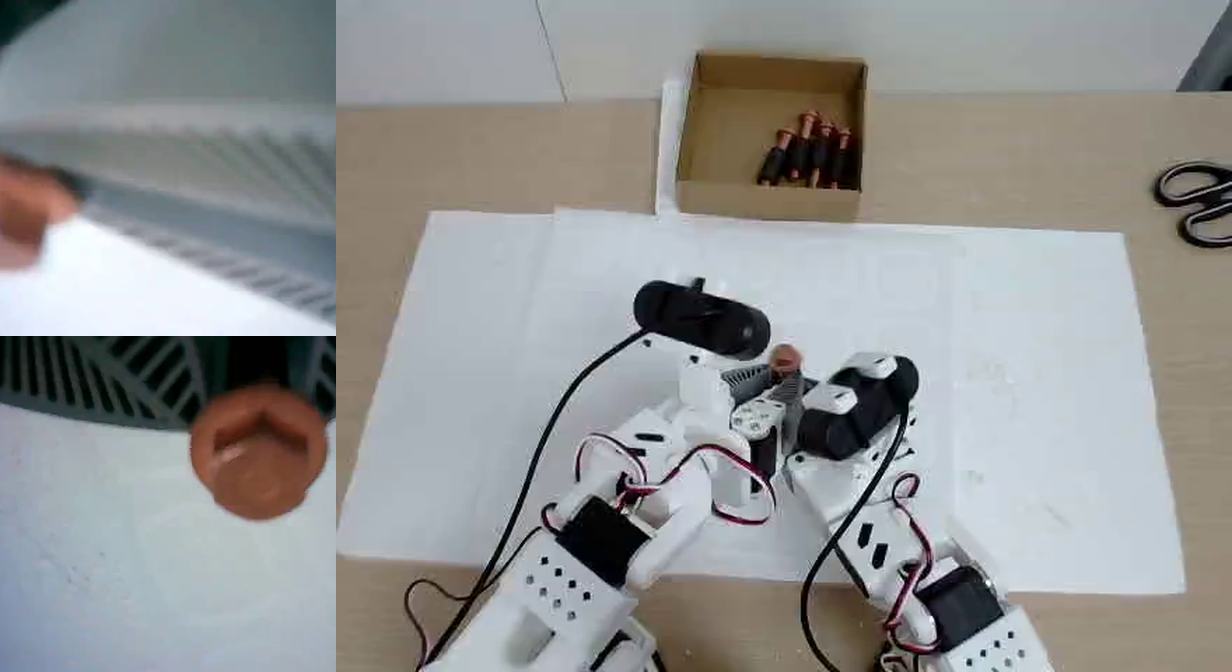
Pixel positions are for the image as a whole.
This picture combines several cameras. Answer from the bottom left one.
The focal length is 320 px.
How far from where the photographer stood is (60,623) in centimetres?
18.6

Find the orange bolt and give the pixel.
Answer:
(258, 455)

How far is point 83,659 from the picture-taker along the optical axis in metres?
0.184

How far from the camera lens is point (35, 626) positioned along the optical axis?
0.182m

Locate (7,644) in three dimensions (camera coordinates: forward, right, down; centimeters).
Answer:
(17.5, -8.7, 7.6)

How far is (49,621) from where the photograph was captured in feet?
0.606

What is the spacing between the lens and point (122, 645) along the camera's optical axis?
193 mm

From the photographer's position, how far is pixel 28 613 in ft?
0.600

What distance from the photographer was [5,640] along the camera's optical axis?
175 mm

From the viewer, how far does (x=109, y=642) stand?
0.629ft
